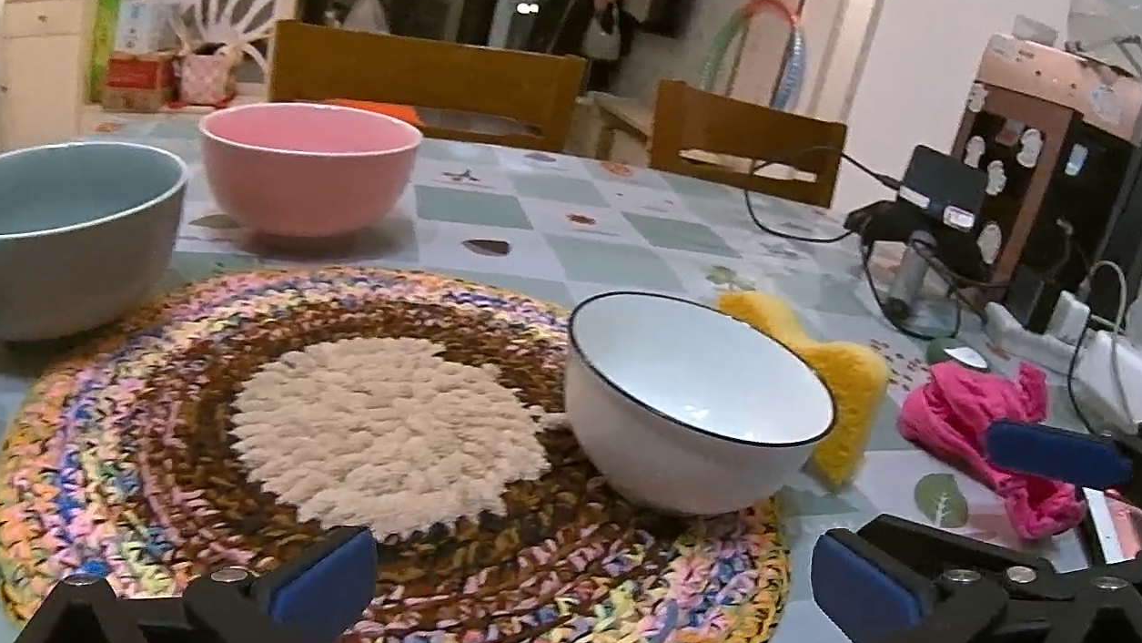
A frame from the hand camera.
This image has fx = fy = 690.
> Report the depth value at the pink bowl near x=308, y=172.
It's about 37.2 cm away.
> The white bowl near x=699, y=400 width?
That'd be about 9.5 cm.
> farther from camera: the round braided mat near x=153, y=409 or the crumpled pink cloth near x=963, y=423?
The crumpled pink cloth is the more distant one.
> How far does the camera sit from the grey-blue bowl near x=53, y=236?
Around 21.3 cm.
